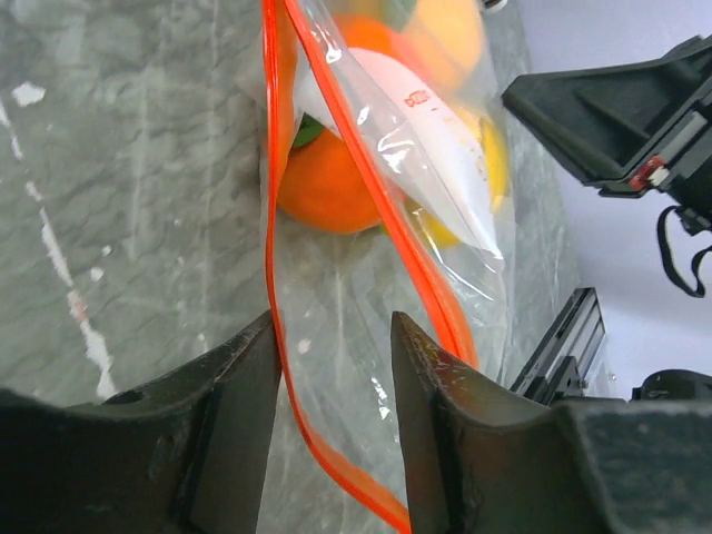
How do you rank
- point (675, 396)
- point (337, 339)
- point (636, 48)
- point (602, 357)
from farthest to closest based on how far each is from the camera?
point (602, 357), point (636, 48), point (675, 396), point (337, 339)

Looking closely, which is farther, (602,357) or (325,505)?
(602,357)

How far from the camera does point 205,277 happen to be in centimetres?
17.4

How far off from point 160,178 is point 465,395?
141mm

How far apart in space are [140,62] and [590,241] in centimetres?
63.1

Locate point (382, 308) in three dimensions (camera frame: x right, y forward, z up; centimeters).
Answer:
(1.6, 25.9, -2.3)

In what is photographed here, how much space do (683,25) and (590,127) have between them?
417 mm

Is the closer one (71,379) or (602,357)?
(71,379)

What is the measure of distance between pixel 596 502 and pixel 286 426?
177 millimetres

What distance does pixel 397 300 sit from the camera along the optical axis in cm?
27.2

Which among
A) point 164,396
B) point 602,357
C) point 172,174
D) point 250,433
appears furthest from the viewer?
point 602,357

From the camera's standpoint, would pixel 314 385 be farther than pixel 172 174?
Yes

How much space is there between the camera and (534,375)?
431 millimetres

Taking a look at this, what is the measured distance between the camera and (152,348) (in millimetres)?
155

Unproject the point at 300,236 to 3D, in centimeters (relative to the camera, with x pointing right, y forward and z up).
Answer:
(-2.7, 21.7, 1.7)

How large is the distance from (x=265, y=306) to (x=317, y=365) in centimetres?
4.2

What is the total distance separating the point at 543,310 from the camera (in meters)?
0.47

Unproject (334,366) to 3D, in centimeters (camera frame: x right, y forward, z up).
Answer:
(-1.0, 22.3, -4.9)

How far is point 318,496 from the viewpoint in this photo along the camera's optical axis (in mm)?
203

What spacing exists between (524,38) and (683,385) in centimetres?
48.8

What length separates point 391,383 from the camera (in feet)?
0.84

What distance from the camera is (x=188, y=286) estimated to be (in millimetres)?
169

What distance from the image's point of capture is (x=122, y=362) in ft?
0.48
